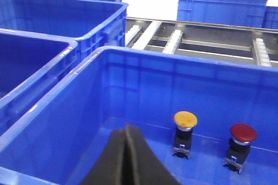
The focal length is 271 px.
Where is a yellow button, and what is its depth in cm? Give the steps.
Pixel: (185, 121)
Edge pixels: (174, 120), (197, 120)
Size in the image = 197 - 174 = 23 px
Real size ≈ 3.6 cm
Depth = focal length × real size / size in the image = 271 × 3.6 / 23 = 42.4 cm
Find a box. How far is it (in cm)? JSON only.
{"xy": [28, 136], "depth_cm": 29.7}
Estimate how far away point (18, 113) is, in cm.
34.2
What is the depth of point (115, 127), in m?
0.516
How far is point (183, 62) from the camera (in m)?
0.438
